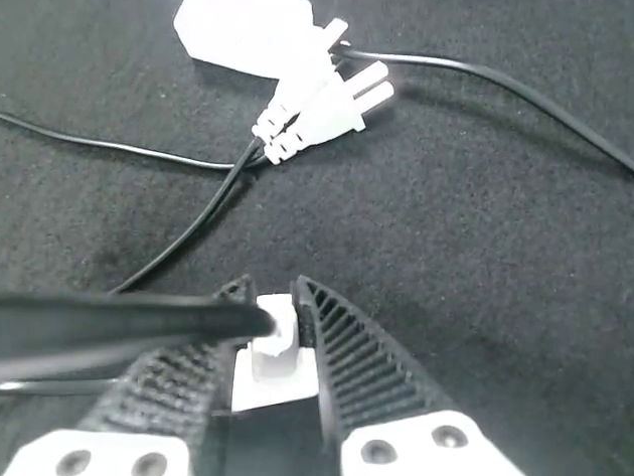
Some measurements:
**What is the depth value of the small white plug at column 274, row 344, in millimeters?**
Roughly 118 millimeters.

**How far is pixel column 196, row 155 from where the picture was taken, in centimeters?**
Maybe 18.2 centimeters.

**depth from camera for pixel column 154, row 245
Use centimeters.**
The camera is 17.4 centimeters from pixel column 154, row 245.

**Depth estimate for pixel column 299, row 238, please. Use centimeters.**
Its depth is about 16.8 centimeters.

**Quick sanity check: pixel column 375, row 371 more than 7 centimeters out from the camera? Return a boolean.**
true

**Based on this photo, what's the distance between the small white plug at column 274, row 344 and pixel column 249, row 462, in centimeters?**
5.7 centimeters

